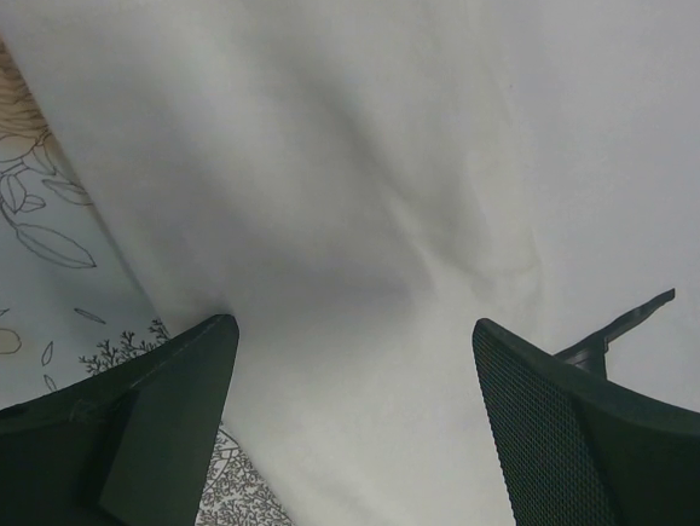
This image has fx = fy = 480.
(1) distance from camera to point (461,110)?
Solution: About 15.0 cm.
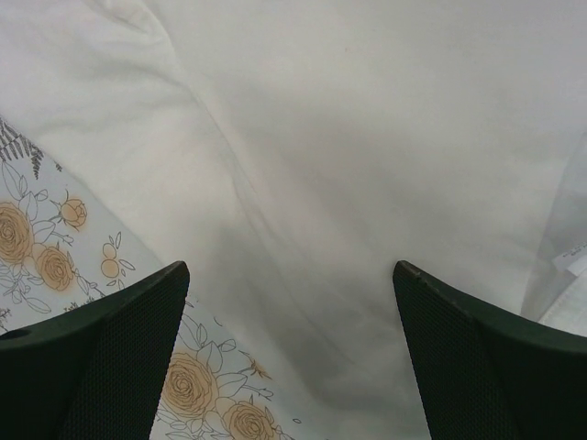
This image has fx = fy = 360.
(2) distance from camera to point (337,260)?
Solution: About 15.8 cm.
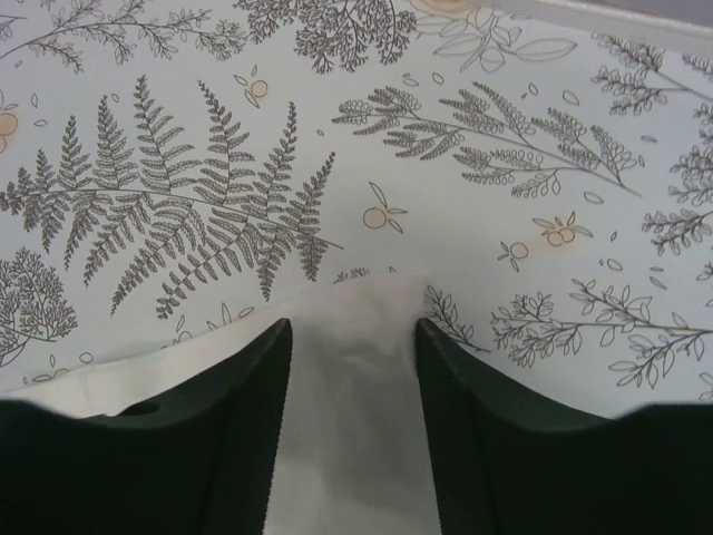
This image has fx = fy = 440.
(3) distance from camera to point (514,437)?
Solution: About 5.5 cm.
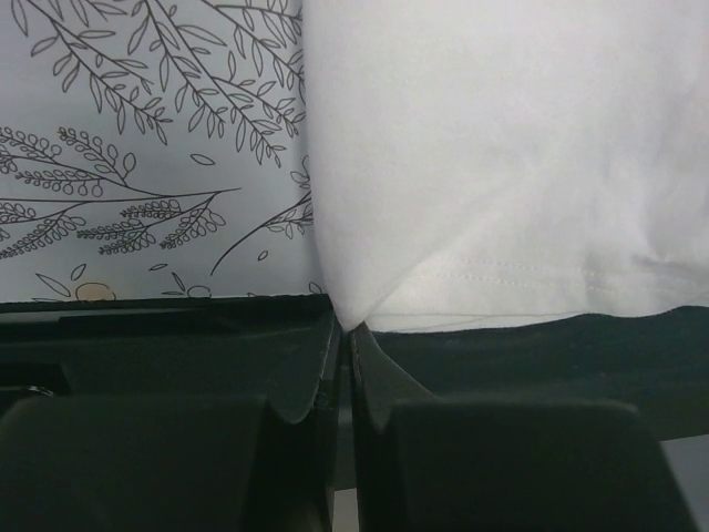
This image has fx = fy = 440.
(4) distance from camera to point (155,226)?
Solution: About 11.8 cm.
